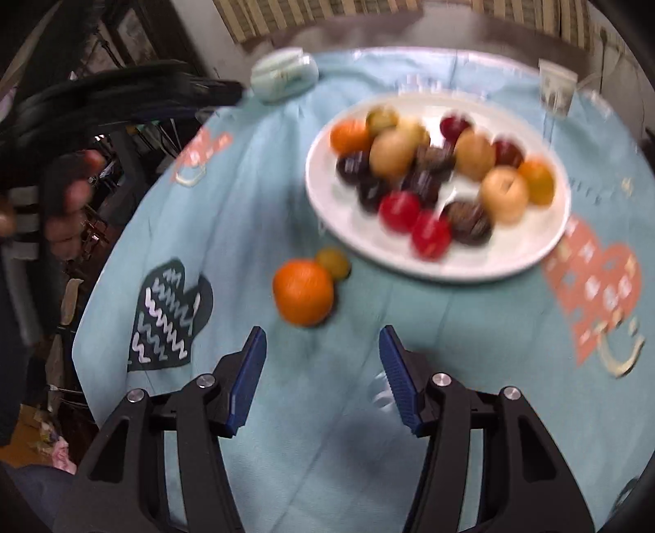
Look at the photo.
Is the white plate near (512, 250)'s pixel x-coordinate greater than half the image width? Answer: yes
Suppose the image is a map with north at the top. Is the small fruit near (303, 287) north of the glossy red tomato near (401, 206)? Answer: no
